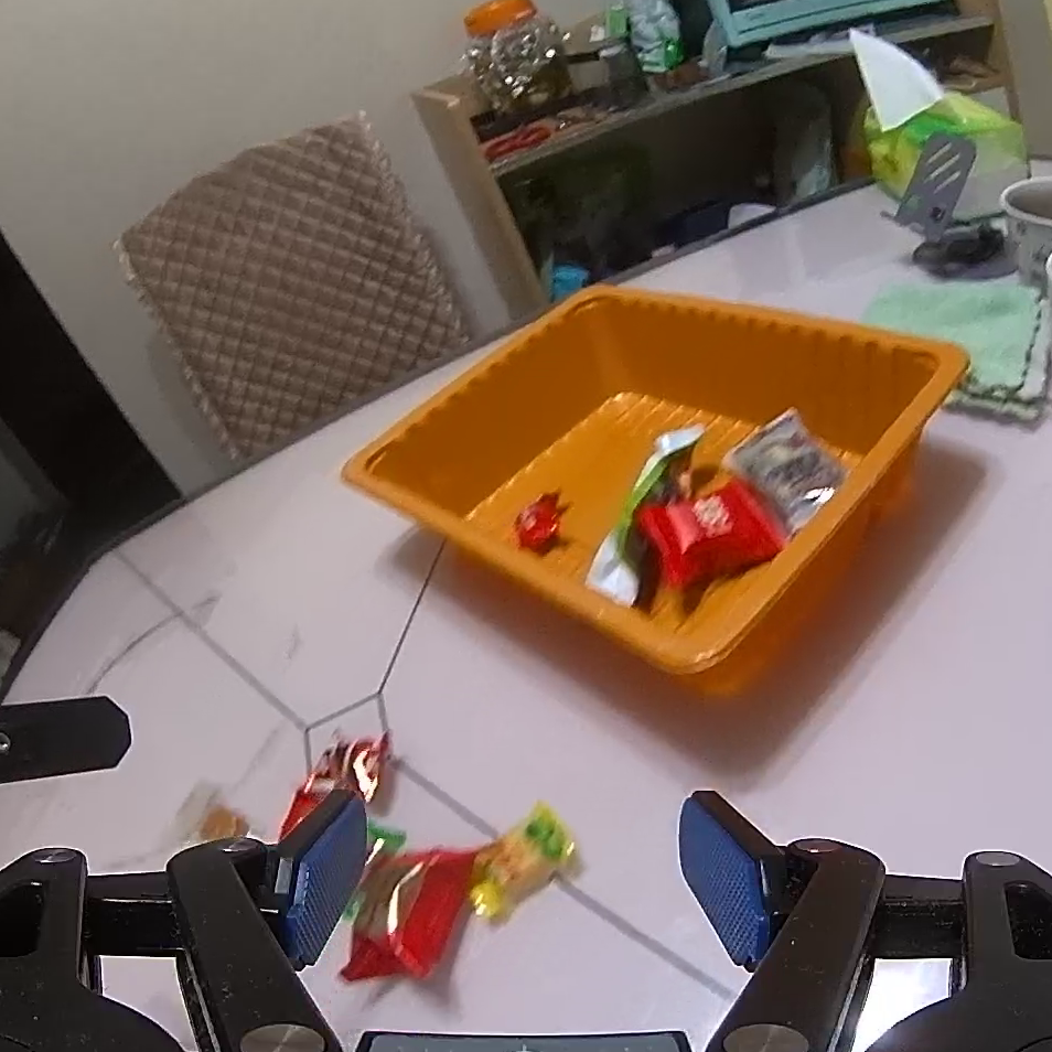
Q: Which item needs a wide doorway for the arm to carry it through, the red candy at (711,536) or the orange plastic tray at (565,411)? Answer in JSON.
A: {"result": "the orange plastic tray"}
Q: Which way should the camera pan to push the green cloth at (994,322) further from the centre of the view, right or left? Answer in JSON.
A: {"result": "left"}
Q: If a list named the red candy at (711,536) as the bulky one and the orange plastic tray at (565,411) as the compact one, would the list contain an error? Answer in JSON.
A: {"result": "yes"}
